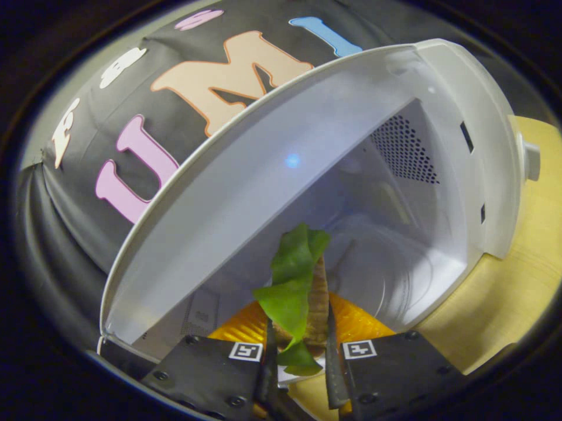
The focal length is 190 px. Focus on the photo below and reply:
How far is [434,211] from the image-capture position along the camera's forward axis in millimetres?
118

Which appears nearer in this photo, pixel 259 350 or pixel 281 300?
pixel 259 350

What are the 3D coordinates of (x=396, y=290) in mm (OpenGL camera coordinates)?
(120, -97, -154)

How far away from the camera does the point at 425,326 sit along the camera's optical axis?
0.124 meters

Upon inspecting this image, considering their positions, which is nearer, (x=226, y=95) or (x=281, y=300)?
(x=281, y=300)

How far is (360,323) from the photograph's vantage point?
80 millimetres

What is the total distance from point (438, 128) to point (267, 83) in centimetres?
45.4

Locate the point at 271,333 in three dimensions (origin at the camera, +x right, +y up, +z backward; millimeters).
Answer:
(-7, -75, -81)

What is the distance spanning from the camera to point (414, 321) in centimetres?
12.3

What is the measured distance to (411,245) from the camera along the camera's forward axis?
7.03 inches

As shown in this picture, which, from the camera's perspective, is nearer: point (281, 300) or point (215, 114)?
point (281, 300)

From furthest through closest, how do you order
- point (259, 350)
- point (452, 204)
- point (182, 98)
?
point (182, 98)
point (452, 204)
point (259, 350)

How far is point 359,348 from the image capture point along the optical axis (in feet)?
0.172

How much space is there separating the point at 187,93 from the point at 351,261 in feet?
1.789

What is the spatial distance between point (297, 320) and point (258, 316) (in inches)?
1.00

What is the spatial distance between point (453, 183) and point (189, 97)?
532 mm

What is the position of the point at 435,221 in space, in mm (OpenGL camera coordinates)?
(137, -10, -125)

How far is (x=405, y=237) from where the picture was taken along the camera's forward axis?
0.191 m

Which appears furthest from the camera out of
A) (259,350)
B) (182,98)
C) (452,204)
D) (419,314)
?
(182,98)

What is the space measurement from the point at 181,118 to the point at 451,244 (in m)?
0.565

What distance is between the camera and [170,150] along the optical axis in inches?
15.24

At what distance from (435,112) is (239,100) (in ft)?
1.447

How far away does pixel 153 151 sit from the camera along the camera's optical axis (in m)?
0.377
